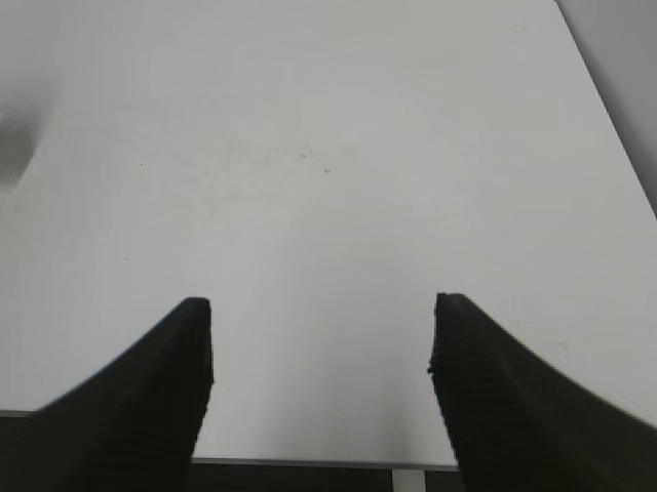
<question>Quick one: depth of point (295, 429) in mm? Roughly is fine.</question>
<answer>approximately 326 mm</answer>
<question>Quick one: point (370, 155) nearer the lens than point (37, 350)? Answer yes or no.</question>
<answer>no</answer>
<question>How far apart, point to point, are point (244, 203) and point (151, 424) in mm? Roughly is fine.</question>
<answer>approximately 359 mm</answer>
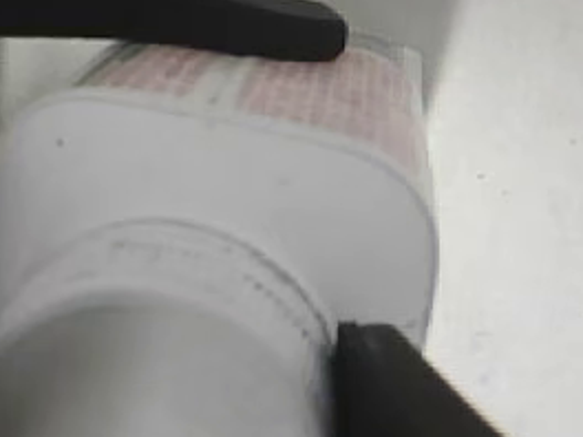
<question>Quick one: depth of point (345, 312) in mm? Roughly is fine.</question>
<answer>approximately 122 mm</answer>
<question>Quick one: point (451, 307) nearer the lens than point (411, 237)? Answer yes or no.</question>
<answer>no</answer>
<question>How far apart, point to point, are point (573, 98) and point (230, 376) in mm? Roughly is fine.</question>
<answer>approximately 134 mm</answer>
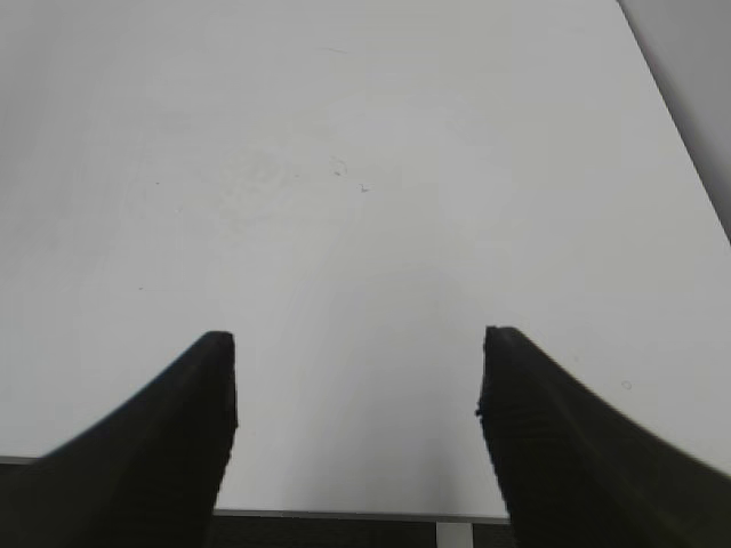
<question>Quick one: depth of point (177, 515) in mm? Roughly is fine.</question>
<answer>approximately 86 mm</answer>
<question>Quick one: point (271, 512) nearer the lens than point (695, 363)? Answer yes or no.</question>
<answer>yes</answer>
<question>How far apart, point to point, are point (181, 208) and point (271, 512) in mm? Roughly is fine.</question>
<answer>approximately 236 mm</answer>
